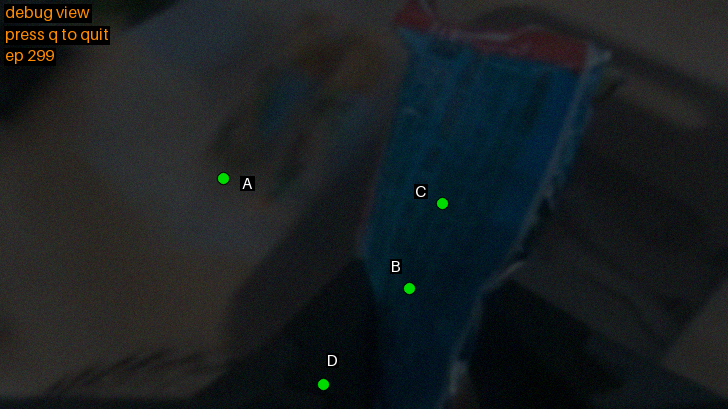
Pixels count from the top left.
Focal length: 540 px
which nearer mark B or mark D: mark D
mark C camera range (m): 0.094
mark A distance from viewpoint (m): 0.358
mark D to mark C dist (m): 0.042
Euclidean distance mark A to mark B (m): 0.283
